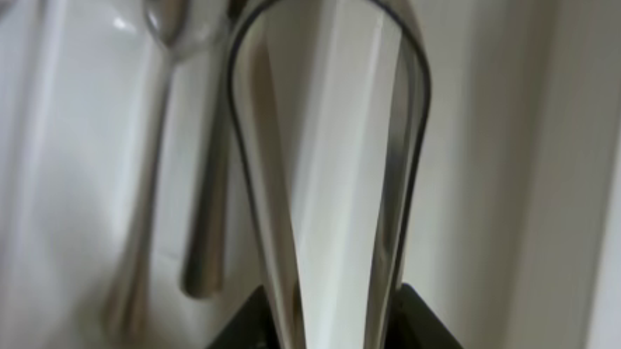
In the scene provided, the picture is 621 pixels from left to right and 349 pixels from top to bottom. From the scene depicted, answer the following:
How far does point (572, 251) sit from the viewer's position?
0.507 feet

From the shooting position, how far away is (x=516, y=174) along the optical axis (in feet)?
0.607

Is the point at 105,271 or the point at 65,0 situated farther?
the point at 105,271

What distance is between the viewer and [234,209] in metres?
0.205

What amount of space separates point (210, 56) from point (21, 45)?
0.309ft

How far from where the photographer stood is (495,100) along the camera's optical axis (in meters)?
0.186

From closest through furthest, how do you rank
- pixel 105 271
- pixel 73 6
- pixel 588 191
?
pixel 588 191
pixel 73 6
pixel 105 271

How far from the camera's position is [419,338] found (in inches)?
2.72

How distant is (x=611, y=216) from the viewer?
136mm

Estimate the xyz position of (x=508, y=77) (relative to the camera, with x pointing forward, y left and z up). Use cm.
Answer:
(18.4, -8.3, 4.1)

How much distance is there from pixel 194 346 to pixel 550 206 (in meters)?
0.164

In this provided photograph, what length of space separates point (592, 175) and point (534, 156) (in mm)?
36

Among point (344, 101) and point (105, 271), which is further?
point (105, 271)

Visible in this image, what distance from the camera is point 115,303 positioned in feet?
0.707

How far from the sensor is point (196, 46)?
0.199m

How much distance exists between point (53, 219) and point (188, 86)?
7.6cm

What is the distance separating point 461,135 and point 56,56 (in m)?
0.161

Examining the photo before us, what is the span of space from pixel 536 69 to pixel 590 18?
2.8 cm

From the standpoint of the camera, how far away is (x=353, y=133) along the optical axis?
0.189m

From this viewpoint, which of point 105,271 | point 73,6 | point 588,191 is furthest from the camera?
point 105,271

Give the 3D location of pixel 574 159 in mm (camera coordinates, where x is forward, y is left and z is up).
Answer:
(161, -97, 6)

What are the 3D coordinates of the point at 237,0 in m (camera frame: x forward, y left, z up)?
(0.191, 0.031, 0.074)

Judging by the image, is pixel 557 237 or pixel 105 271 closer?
pixel 557 237
